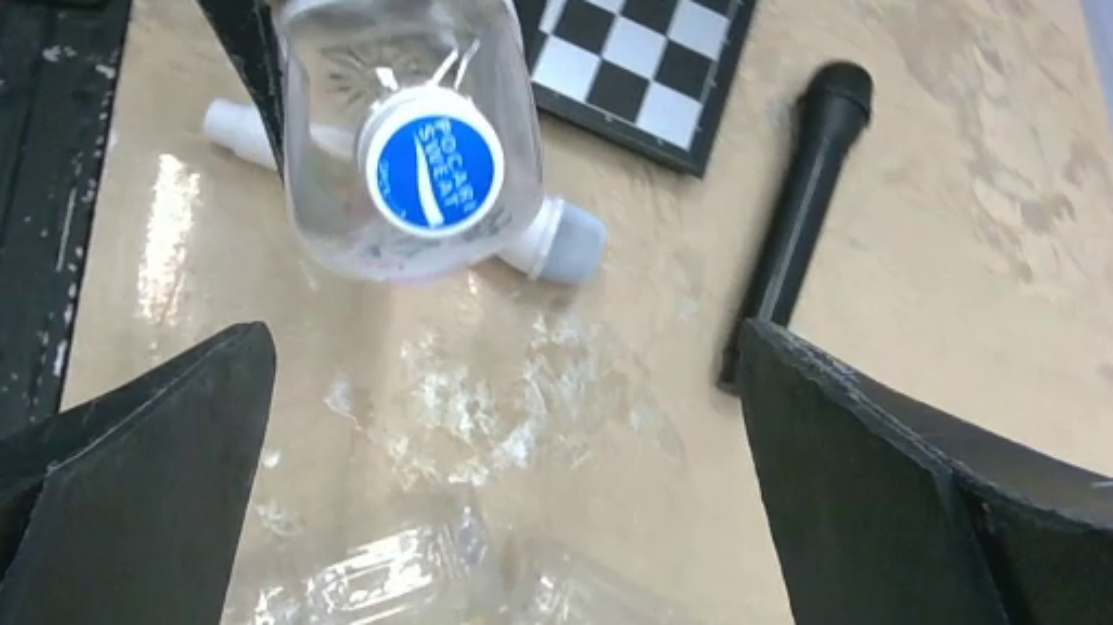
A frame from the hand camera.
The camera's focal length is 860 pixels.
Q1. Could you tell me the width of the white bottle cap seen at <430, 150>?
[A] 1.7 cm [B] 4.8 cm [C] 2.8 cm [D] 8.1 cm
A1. C

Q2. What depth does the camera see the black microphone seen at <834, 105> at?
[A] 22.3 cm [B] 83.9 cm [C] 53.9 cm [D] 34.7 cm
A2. C

